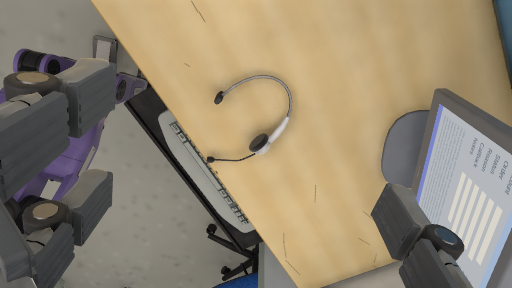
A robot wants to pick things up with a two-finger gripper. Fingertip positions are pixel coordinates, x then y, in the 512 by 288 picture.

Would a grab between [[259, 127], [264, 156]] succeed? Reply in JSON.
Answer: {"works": true}

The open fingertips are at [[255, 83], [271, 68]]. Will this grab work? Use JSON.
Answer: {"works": false, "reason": "slips"}

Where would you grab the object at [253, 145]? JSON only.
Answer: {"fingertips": [[262, 128], [275, 148]]}

